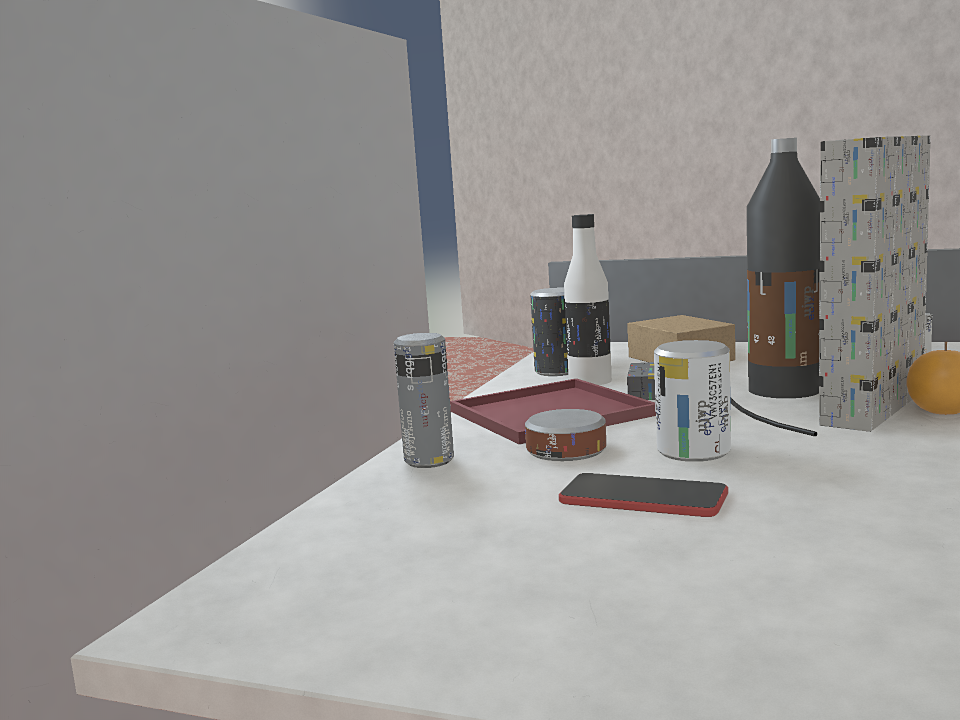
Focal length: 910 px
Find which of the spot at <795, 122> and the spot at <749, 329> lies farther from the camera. The spot at <795, 122>
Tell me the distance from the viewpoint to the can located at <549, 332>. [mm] 1311 mm
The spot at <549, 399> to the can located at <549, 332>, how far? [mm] 159 mm
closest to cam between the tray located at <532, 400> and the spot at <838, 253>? The spot at <838, 253>
